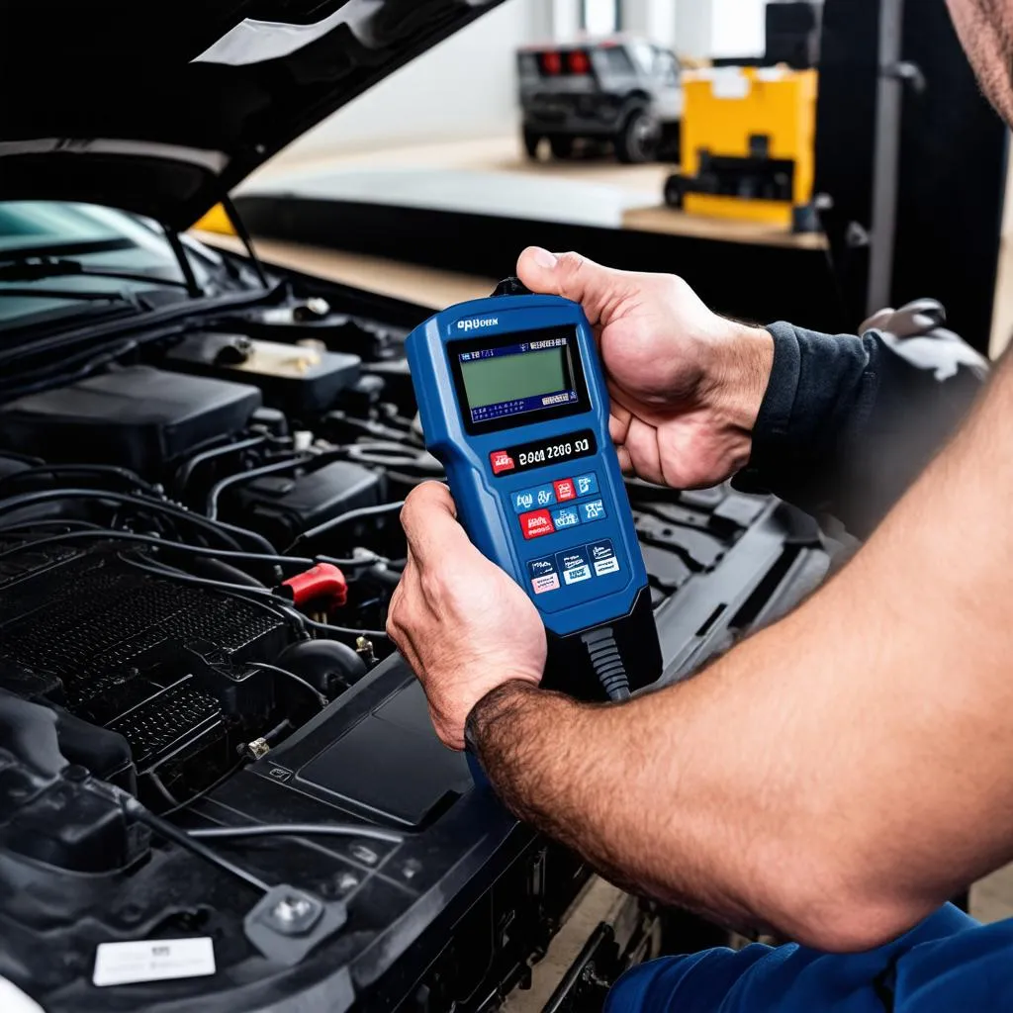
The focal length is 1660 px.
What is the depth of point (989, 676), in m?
0.986
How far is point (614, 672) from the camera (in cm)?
129.4
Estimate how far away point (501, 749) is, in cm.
115.5
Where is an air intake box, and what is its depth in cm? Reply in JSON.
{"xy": [270, 370], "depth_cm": 191.3}
